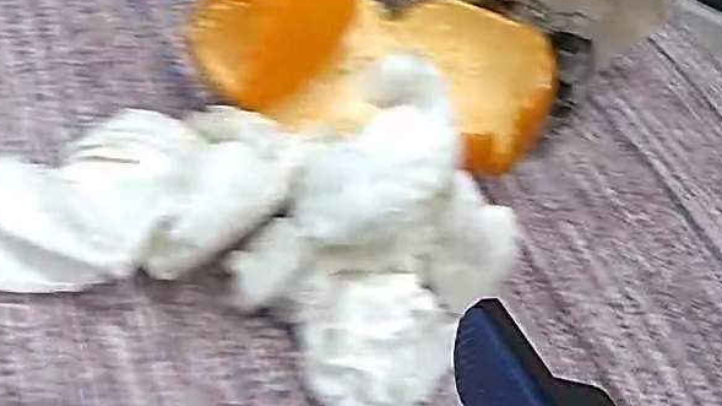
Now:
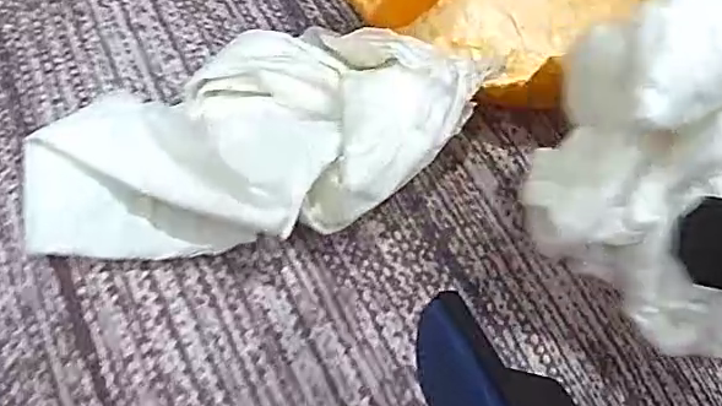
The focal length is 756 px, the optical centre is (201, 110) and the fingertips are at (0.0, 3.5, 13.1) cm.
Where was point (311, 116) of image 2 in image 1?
[162, 180]
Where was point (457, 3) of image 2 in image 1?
[331, 86]
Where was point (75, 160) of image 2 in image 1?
out of view
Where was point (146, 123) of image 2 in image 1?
[26, 181]
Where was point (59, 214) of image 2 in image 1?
out of view
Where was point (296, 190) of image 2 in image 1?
[136, 242]
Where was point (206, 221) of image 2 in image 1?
[67, 264]
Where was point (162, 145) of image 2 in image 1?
[36, 199]
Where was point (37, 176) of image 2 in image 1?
out of view
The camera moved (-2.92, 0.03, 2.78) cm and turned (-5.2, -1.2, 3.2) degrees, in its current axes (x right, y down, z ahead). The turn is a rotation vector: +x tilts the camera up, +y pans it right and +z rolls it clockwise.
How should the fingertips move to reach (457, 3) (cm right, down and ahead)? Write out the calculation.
Same point in image 1: (331, 86)
Lens distortion: too large to triangulate
Depth ≈ 18.9 cm
Right of the camera ≈ 6.7 cm
Down from the camera ≈ -2.8 cm
Offset = (right, down, depth) − fingertips = (6.7, -2.8, 18.9) − (0.0, 3.5, 13.1) = (6.7, -6.3, 5.8) cm
If I closed now, would that point be between the fingertips? no
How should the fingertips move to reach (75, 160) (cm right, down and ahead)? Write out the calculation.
Same point in image 1: out of view, so can't triangulate
Depth ≈ 15.8 cm
Right of the camera = (x − centre x) × depth / focal length = (75 − 201) × 15.8 / 756 = -2.6 cm
Down from the camera = (y − centre y) × depth / focal length = (160 − 110) × 15.8 / 756 = 1.0 cm
Offset = (right, down, depth) − fingertips = (-2.6, 1.0, 15.8) − (0.0, 3.5, 13.1) = (-2.6, -2.5, 2.7) cm
If I closed now, would that point be between the fingertips? no
